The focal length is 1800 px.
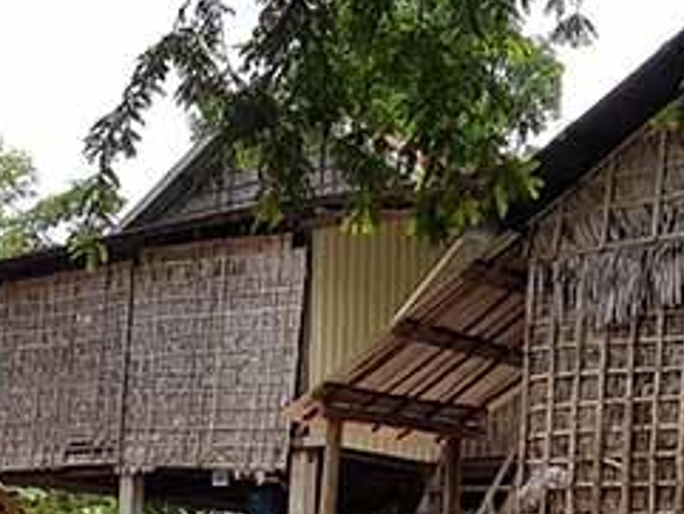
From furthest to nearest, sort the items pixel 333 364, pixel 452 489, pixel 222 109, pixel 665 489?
pixel 333 364, pixel 452 489, pixel 665 489, pixel 222 109

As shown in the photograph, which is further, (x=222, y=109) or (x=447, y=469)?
(x=447, y=469)

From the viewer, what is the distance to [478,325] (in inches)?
550

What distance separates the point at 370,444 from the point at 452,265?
5590mm

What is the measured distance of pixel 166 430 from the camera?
1842 cm

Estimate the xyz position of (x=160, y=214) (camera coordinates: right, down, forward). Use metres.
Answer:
(-1.97, -0.46, 19.54)

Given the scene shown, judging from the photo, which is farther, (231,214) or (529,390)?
(231,214)

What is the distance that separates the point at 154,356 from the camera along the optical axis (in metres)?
18.6

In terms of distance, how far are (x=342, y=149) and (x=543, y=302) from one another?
22.0 feet

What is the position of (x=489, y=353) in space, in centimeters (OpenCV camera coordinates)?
(117, 77, 1425)

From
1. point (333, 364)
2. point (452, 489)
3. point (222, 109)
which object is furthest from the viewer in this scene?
point (333, 364)

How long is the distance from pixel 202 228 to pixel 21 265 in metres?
2.55

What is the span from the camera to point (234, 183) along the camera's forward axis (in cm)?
1908

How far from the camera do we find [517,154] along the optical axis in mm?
6622

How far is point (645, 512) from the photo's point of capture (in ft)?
39.4

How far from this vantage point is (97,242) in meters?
6.29

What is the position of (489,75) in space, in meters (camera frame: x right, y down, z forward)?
(0.53, -0.66, 6.56)

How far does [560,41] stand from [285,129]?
0.99 metres

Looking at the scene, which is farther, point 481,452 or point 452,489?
point 481,452

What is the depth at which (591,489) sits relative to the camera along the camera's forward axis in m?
12.3

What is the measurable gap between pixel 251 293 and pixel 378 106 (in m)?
11.6

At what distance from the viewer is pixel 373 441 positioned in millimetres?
18335

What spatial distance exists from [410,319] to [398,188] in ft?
20.4
